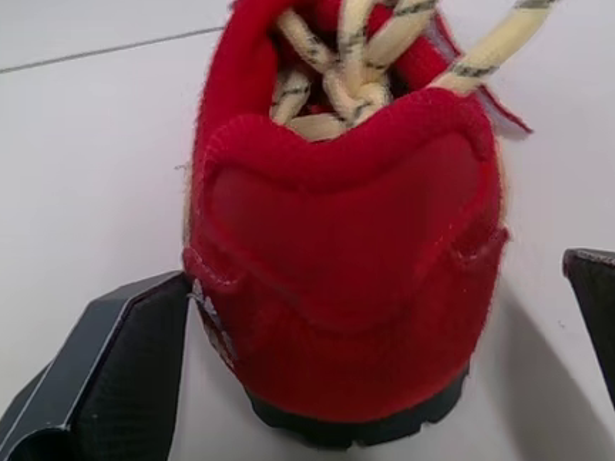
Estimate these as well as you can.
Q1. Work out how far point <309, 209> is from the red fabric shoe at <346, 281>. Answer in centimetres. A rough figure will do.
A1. 1 cm.

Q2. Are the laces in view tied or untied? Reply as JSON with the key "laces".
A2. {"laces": "tied"}

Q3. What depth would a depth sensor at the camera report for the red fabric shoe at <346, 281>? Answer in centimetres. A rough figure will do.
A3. 8 cm.

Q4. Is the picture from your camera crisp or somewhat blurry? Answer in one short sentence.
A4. The picture is somewhat blurry, with soft detail.

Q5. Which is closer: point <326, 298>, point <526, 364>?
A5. Point <326, 298>.

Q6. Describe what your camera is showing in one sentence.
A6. A red fabric shoe with cream and dark patterned laces and a black sole sits on a pale surface, with dark gripper fingers on either side of it.

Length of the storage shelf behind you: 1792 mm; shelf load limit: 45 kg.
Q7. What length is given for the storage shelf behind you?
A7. 1792 mm

